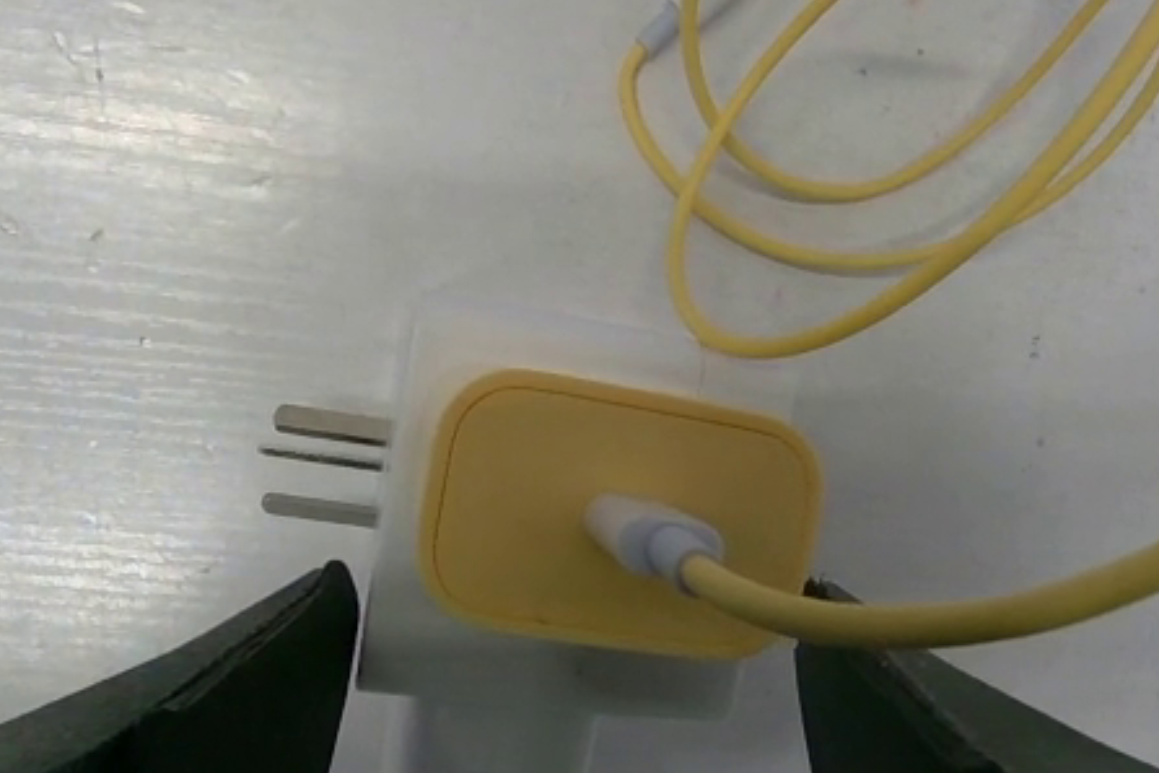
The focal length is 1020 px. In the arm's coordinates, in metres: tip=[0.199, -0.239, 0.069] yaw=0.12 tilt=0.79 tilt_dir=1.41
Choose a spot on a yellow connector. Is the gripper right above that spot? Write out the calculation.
Yellow connector: pixel (532, 444)
Spot straight below the gripper: (506, 527)
Offset right in the image: about -0.013 m, after correcting for the viewing angle (in raw pixels, the point is right of the landing spot)
Offset up in the image: about 0.027 m
Image right, in the arm's axes = (cos(yaw), sin(yaw)) = (cos(0.12), sin(0.12)) = (0.993, 0.120)
Image up, in the arm's axes = (-sin(yaw), cos(yaw)) = (-0.120, 0.993)
Move = offset right * image right + offset up * image up = -0.013 * (0.993, 0.120) + 0.027 * (-0.120, 0.993) = (-0.016, 0.025) m
New position = tip + move = (0.199, -0.239) + (-0.016, 0.025) = (0.183, -0.214) m
Length of the move = sqrt((-0.016)^2 + 0.025^2) = 0.030 m
Lined up (within 0.02 m)? 0.030 >= 0.02, so no
